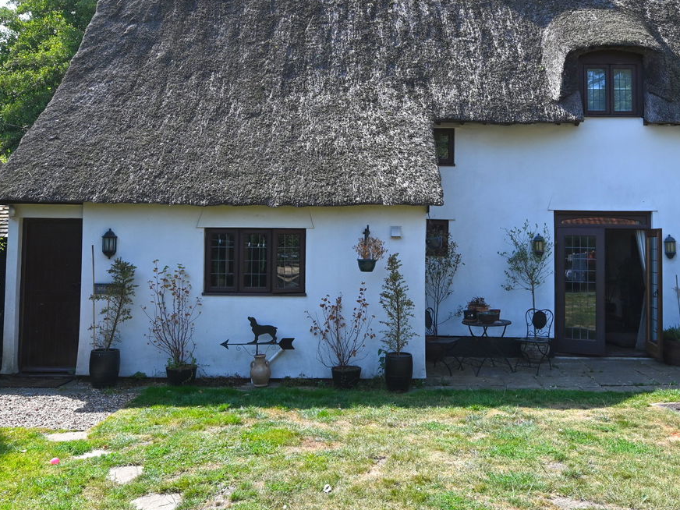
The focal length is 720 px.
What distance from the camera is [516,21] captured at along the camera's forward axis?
1226 centimetres

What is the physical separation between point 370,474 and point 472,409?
2.56m

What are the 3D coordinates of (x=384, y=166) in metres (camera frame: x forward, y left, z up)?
(9.77, -0.62, 1.21)

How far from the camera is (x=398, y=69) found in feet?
37.8

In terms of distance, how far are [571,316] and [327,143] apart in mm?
4915

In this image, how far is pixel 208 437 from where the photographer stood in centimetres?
713

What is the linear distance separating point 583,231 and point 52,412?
8.10m

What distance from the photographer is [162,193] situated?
972 centimetres

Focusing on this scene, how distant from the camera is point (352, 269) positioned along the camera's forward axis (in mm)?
9990

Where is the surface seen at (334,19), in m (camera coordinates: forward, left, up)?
(12.35, 0.09, 4.09)

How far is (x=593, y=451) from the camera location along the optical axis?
252 inches

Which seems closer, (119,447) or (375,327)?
(119,447)

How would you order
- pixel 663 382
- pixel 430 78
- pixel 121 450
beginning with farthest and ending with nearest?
pixel 430 78 > pixel 663 382 > pixel 121 450

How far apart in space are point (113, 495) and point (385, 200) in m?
5.02

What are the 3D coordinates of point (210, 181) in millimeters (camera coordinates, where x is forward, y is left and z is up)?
(9797, 1729, 1002)

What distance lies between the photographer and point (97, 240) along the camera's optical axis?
10220 mm

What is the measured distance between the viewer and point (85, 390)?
9675 mm

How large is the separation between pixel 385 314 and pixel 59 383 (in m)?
4.47

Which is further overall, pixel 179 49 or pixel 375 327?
pixel 179 49

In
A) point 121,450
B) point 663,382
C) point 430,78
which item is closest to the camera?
point 121,450

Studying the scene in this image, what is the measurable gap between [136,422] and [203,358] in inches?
94.2

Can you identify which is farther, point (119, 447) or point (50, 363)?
point (50, 363)

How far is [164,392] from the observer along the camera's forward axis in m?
9.28
